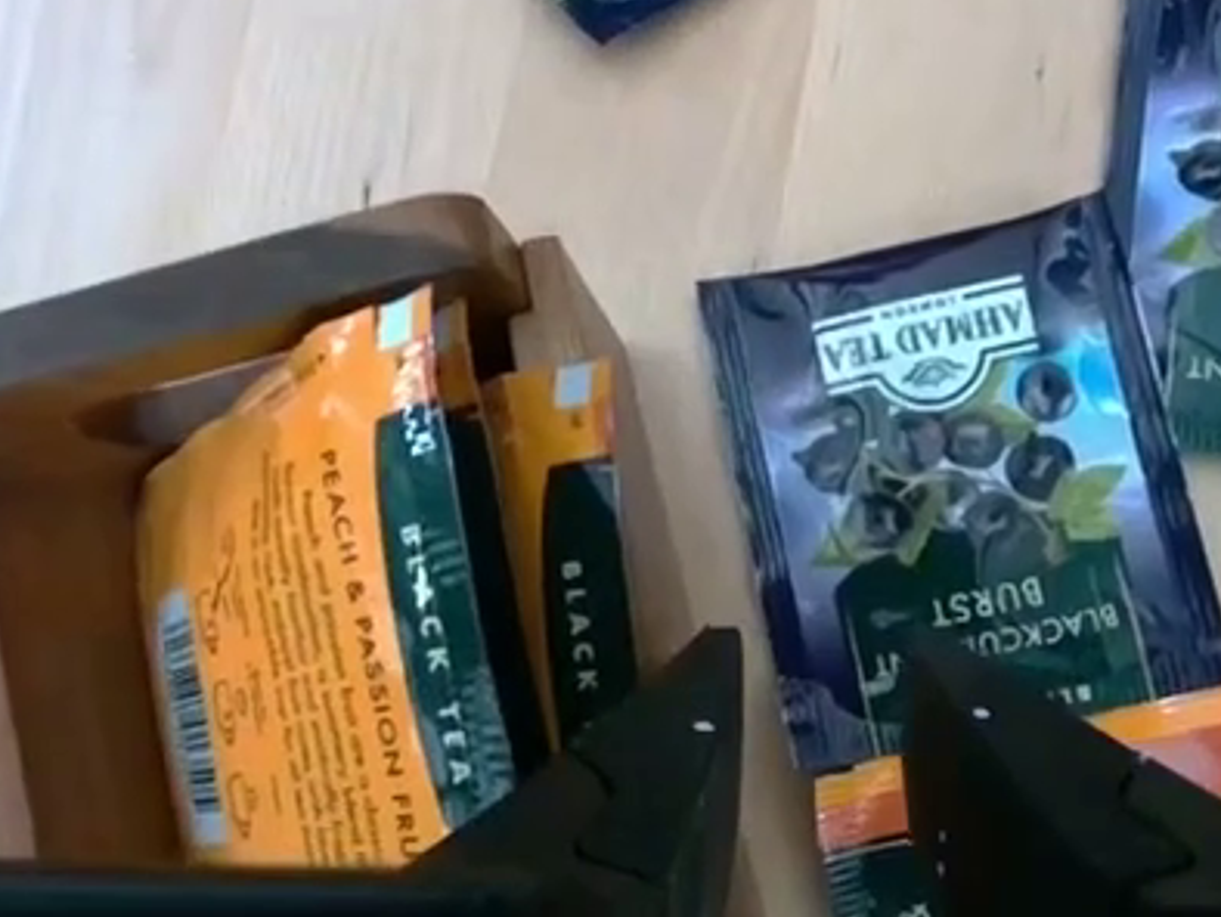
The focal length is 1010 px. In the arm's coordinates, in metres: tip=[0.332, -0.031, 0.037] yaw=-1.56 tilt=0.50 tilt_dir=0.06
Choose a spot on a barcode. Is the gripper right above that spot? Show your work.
Barcode: pixel (202, 785)
Where the gripper would land: (796, 678)
Gap right in the image ~ -0.067 m
Gap up in the image ~ -0.011 m
Image right, in the arm's axes = (cos(yaw), sin(yaw)) = (cos(-1.56), sin(-1.56)) = (0.011, -1.000)
Image up, in the arm's axes = (-sin(yaw), cos(yaw)) = (1.000, 0.011)
Move = gap right * image right + gap up * image up = -0.067 * (0.011, -1.000) + (-0.011) * (1.000, 0.011) = (-0.012, 0.067) m
Target = tip + move = (0.332, -0.031) + (-0.012, 0.067) = (0.320, 0.036) m
Length of the move = sqrt((-0.012)**2 + 0.067**2) = 0.068 m
Lined up (within 0.02 m)? 0.068 >= 0.02, so no
